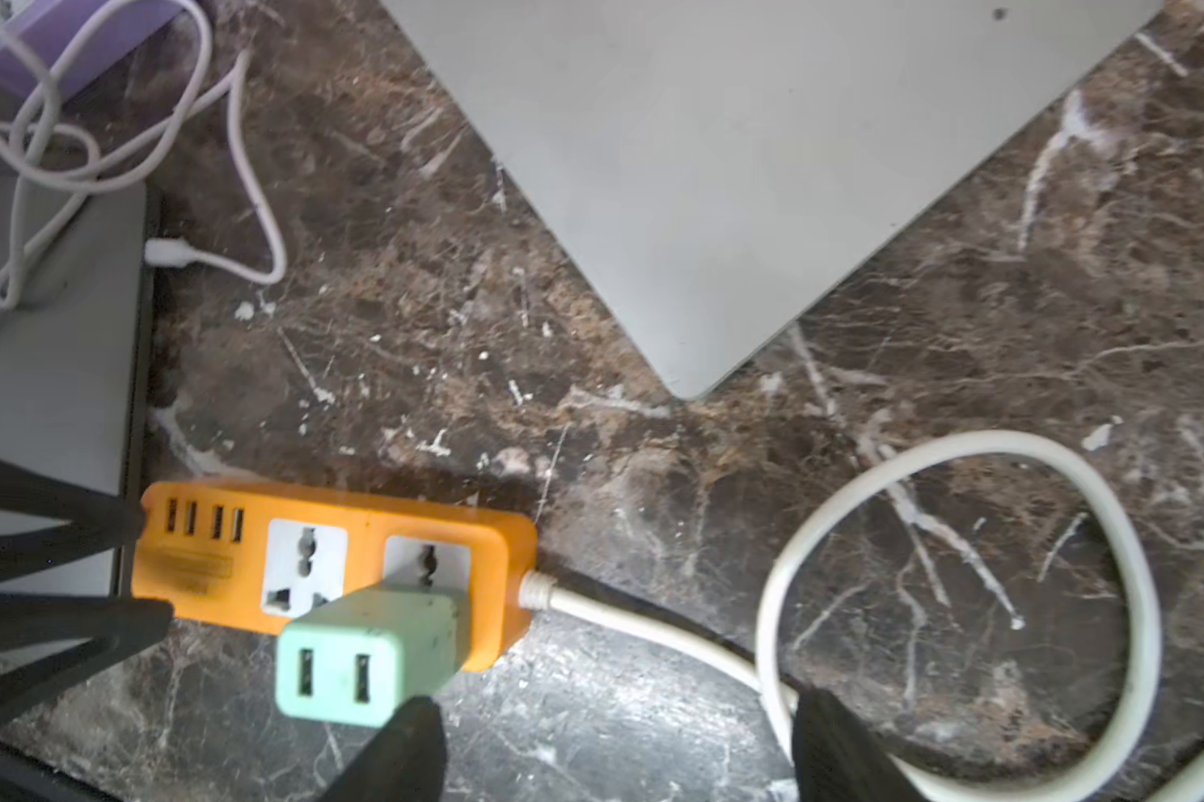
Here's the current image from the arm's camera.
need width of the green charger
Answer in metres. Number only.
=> 0.055
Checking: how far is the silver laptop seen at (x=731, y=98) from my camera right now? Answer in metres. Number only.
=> 0.206
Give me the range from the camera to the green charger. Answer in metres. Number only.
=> 0.152
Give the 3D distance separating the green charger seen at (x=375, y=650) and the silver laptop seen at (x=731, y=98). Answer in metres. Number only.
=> 0.213
